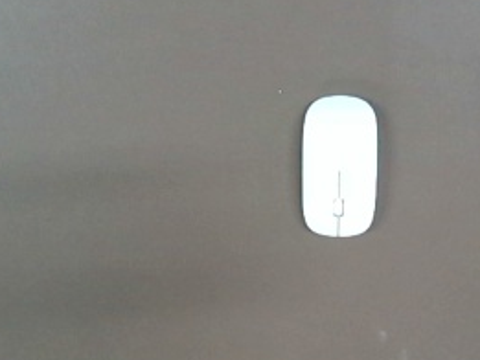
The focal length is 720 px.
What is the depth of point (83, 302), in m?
0.598
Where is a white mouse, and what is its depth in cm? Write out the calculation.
Pixel: (337, 123)
Edges: (339, 96), (339, 236)
Size in the image = 236 - 96 = 140 px
Physical size: about 11.1 cm
Depth = focal length * physical size / size in the image = 720 * 11.1 / 140 = 57.1 cm
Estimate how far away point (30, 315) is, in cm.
60.1
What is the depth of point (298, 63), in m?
0.556
